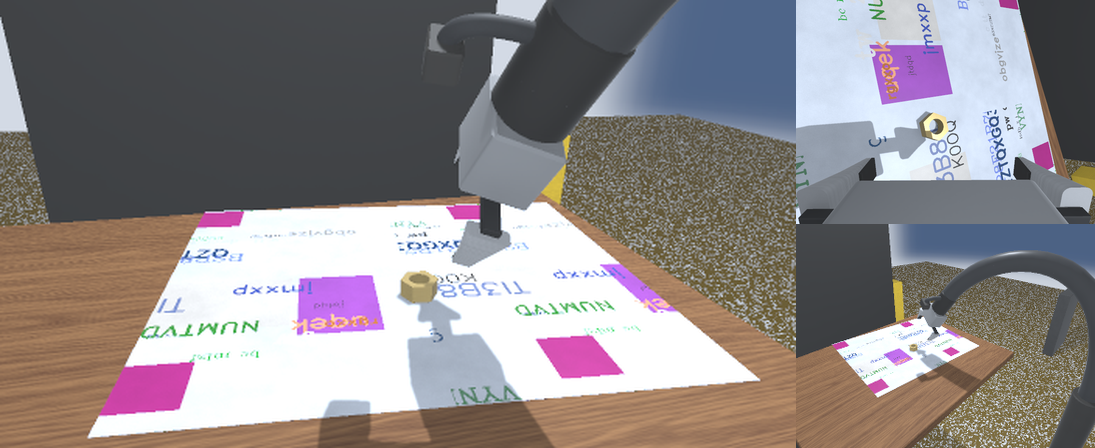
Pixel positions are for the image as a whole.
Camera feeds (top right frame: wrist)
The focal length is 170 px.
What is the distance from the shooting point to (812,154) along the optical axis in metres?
0.172

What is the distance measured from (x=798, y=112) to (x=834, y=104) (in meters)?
0.032

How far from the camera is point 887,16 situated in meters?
0.223

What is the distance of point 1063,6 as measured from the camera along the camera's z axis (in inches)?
19.29

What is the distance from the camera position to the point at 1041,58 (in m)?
0.582

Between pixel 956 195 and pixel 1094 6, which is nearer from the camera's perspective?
pixel 956 195

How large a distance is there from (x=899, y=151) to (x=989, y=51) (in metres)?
0.223

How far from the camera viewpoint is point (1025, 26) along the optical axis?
0.595 metres

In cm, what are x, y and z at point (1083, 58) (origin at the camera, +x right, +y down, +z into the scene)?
(39.1, -15.2, 48.5)

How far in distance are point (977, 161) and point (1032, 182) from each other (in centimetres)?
20.4

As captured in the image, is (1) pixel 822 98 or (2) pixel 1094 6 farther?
(2) pixel 1094 6

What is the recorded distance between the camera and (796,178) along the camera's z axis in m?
0.164

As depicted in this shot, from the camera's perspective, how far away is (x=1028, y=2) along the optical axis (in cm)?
56.4

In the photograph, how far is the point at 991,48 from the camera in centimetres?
30.3

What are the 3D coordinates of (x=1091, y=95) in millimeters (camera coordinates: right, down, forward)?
(422, -47, 495)

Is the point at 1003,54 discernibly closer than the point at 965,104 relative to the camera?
No

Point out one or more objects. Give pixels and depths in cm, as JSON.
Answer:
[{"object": "nut", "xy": [941, 126], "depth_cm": 23.0}]

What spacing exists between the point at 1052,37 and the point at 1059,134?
12.89 inches
